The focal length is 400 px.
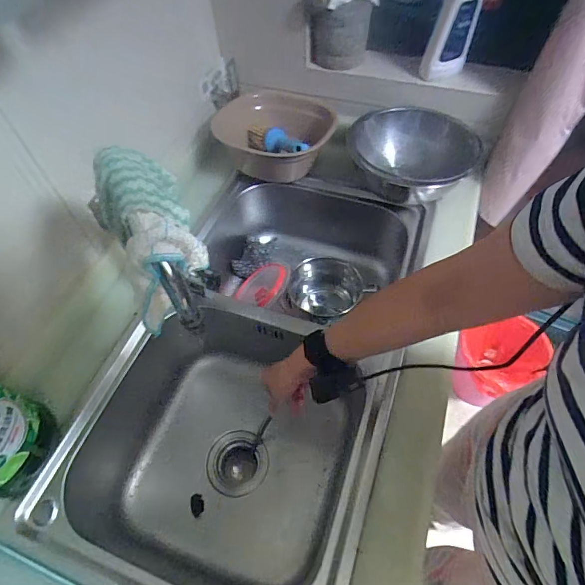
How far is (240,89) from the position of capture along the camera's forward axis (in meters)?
0.854

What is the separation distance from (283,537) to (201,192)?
685 mm

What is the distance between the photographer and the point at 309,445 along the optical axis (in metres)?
0.728

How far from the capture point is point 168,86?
33.40 inches

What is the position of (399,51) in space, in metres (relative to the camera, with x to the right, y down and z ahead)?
(0.224, -0.506, 0.836)

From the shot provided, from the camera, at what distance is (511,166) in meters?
0.744

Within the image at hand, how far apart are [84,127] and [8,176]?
1.642ft

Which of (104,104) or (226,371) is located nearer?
(226,371)

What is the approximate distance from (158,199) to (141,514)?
562 mm

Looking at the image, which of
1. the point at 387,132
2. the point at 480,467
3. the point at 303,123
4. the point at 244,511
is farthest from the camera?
the point at 303,123

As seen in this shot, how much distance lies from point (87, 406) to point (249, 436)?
0.955 ft

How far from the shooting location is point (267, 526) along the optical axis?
698 millimetres

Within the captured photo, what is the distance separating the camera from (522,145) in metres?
0.720

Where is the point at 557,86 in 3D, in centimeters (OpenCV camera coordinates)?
(44.3, -34.4, 66.4)

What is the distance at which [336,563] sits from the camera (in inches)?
18.65

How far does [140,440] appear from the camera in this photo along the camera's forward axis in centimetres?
70.3

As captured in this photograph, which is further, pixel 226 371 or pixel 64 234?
pixel 226 371

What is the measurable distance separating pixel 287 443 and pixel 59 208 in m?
0.543

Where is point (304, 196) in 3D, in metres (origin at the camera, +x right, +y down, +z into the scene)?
(0.025, -0.203, 0.843)

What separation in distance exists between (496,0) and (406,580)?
2.904 feet

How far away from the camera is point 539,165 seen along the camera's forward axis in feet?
2.448

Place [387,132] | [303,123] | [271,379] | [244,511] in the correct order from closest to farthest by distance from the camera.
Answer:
[271,379]
[244,511]
[387,132]
[303,123]
